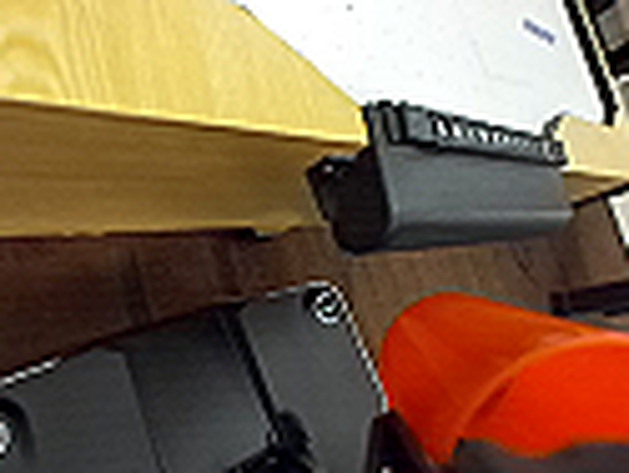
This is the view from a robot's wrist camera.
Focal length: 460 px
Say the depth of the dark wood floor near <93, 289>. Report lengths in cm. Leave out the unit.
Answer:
89
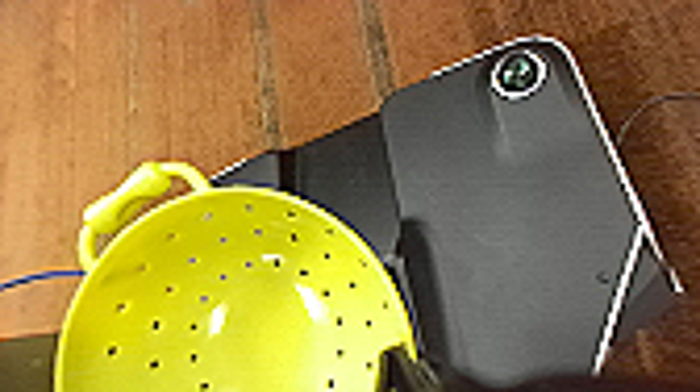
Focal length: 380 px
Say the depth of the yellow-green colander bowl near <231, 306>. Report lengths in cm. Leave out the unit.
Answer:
17
